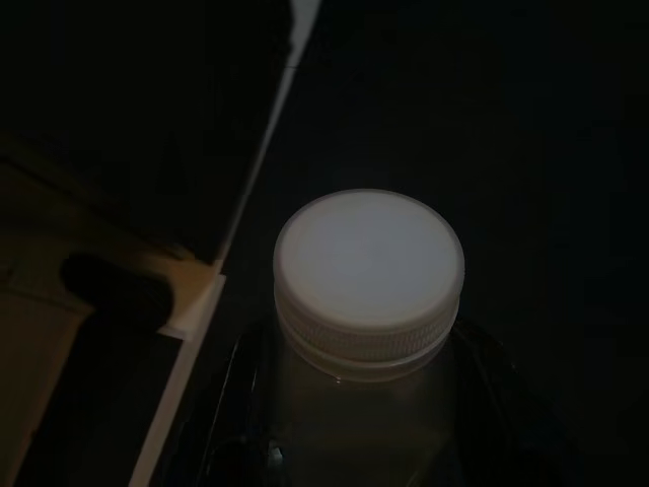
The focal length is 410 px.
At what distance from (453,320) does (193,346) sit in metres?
0.362

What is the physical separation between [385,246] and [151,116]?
22.3cm

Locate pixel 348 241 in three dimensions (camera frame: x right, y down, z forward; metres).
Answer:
(0.004, 0.001, 0.076)

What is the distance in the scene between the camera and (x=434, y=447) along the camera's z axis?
0.254 ft

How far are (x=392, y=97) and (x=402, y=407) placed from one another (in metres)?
0.414

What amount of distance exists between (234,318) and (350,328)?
0.351 m

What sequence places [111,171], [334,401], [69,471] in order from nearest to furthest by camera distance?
[334,401] < [111,171] < [69,471]

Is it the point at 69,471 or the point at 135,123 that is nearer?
the point at 135,123

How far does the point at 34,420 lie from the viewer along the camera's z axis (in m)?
0.393

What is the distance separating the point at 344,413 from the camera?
0.243 feet

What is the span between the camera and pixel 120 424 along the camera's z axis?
383mm

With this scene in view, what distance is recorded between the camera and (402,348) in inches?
2.66

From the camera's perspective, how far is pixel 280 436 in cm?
7.6

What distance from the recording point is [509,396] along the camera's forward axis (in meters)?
0.069

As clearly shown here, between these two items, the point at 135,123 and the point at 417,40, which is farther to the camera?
the point at 417,40

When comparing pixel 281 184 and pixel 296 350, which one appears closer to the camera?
pixel 296 350

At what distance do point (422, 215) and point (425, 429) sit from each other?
41mm

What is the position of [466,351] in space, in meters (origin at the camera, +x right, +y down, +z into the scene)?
(0.028, 0.022, 0.081)

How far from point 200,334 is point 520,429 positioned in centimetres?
37.1

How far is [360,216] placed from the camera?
0.081m

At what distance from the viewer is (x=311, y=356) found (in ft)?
0.233

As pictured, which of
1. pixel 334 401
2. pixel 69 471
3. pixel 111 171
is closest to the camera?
pixel 334 401

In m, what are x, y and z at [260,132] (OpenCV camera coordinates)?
(-0.067, -0.111, 0.428)
